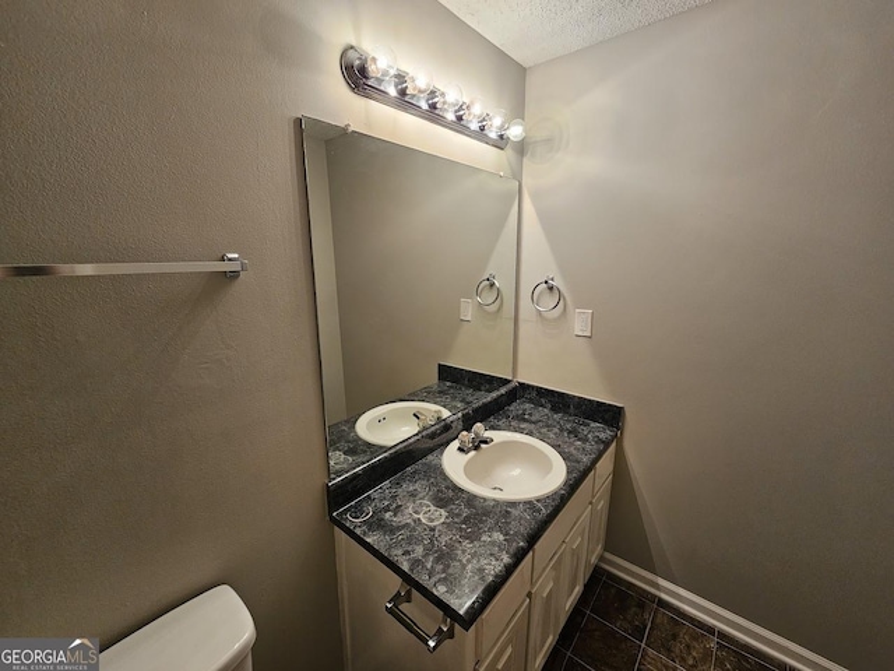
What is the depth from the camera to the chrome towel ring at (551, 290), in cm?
176.5
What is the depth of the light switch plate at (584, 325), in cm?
170.1
